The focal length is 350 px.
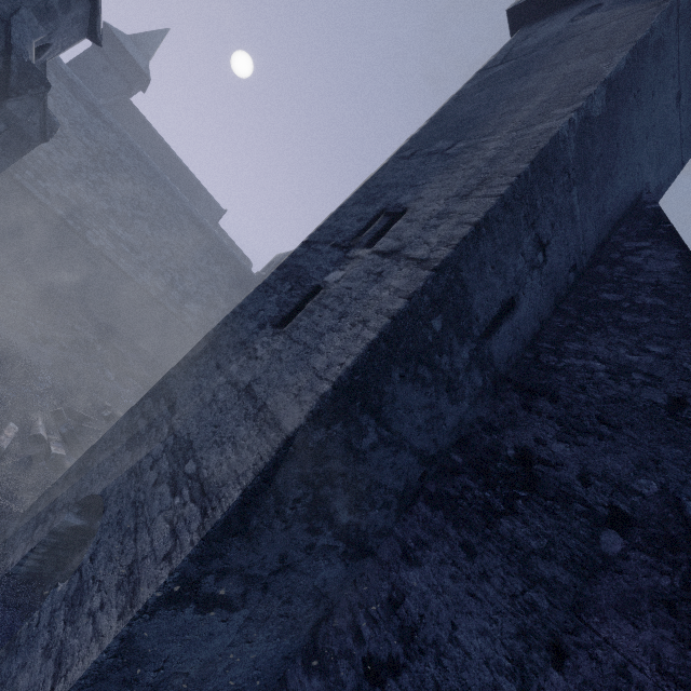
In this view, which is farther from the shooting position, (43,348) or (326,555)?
(43,348)

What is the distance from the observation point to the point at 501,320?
466 centimetres

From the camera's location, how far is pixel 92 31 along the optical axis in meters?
8.47

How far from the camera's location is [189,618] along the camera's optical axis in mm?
3166

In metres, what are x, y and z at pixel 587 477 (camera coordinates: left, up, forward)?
(-2.72, -1.48, 3.88)

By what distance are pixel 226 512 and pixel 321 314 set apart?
2.38m

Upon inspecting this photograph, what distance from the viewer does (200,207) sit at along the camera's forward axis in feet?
117

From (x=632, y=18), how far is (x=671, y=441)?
602cm

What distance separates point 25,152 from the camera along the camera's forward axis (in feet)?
30.0

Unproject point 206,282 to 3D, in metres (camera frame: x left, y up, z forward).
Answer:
(9.71, 4.42, 24.19)

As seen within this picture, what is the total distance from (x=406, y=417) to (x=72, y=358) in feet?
42.5

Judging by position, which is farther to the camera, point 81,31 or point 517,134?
point 81,31

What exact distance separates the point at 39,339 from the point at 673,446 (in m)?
15.7

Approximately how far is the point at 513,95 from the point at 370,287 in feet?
14.2

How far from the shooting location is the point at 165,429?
4531 mm

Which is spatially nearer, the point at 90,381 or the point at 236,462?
the point at 236,462

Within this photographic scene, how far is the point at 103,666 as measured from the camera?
2.82 m

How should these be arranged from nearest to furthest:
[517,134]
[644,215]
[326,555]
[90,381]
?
1. [326,555]
2. [517,134]
3. [644,215]
4. [90,381]

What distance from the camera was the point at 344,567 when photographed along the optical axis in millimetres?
4289

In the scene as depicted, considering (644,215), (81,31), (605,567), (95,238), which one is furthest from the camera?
(95,238)

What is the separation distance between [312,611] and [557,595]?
8.90 feet

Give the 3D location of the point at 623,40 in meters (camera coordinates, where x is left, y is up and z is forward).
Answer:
(-3.85, 4.22, 4.79)

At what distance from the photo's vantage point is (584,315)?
5.19m
